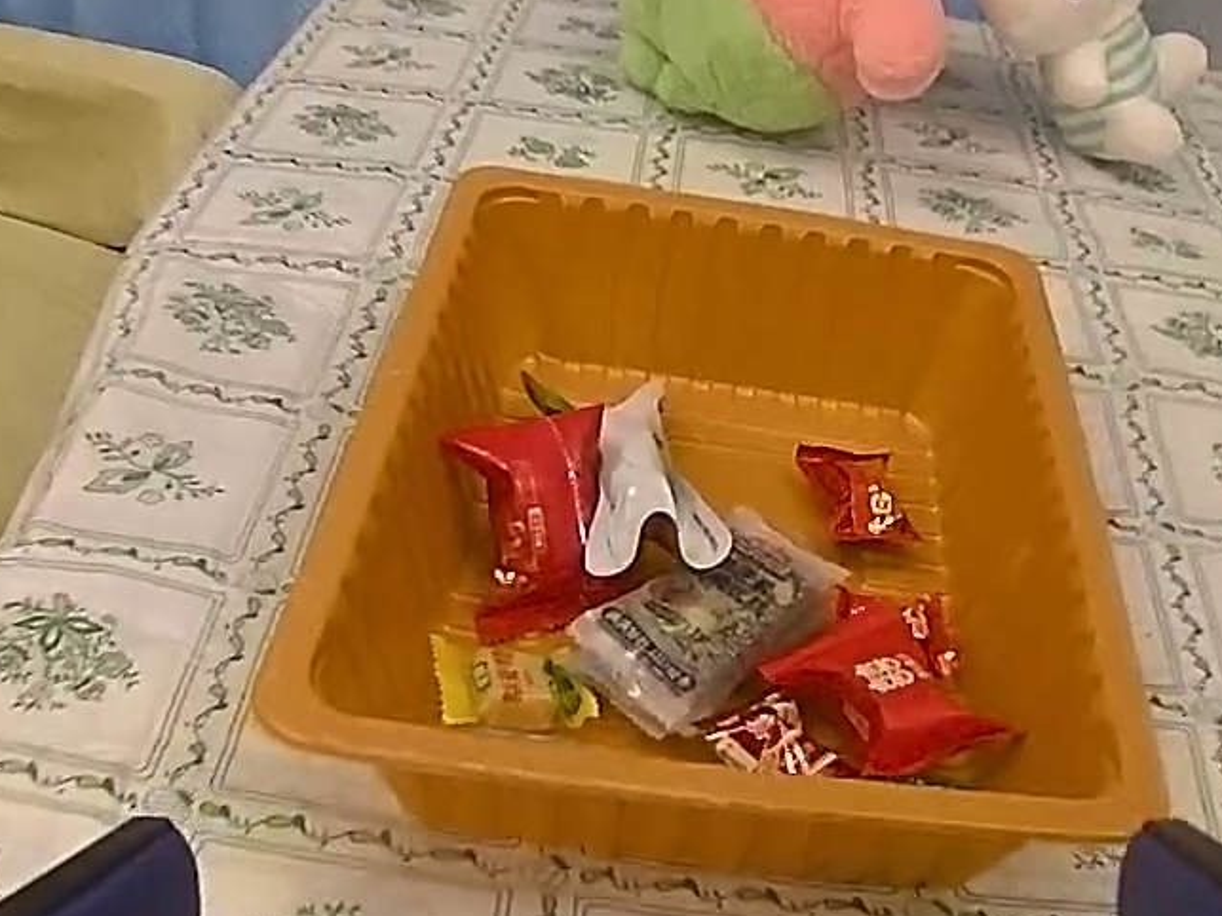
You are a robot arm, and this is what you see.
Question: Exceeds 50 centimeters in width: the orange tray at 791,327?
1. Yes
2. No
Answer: 2

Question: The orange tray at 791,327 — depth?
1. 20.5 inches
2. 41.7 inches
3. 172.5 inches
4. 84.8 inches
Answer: 1

